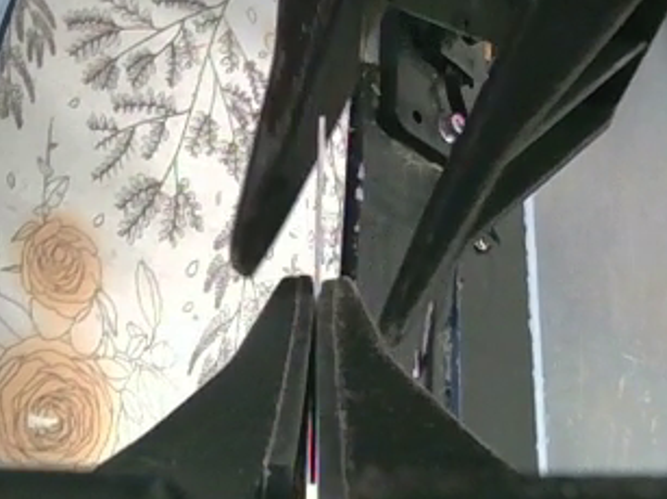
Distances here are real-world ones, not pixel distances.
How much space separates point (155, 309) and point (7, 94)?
0.078 m

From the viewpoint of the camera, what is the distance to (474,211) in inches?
6.52

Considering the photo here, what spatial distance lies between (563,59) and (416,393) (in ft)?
0.264

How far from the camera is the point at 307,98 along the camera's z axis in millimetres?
169

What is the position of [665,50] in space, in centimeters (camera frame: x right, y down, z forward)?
(25.3, -15.2, 70.2)

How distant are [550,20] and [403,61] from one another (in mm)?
261

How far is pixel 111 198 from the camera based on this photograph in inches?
11.29

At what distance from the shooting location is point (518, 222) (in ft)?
1.516

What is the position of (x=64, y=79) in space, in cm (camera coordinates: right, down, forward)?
(-8.3, -5.3, 28.4)

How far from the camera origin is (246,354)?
0.347ft

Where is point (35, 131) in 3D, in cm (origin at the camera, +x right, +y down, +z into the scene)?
(-8.8, -3.5, 27.2)

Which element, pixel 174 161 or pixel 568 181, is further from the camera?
pixel 568 181

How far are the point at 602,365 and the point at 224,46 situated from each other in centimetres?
26.8

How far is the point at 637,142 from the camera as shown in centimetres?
61.2

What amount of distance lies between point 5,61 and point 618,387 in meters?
0.357

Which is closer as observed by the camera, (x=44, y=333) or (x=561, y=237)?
(x=44, y=333)

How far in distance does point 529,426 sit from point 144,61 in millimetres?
232

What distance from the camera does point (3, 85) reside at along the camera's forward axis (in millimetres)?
267

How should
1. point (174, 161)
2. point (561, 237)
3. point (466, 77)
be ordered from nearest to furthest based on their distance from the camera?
point (174, 161) → point (466, 77) → point (561, 237)

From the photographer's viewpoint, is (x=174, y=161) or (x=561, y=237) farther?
(x=561, y=237)

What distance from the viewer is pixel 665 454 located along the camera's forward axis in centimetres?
51.6

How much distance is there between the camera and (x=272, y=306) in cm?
12.6

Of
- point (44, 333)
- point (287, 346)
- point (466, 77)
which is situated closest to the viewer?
point (287, 346)
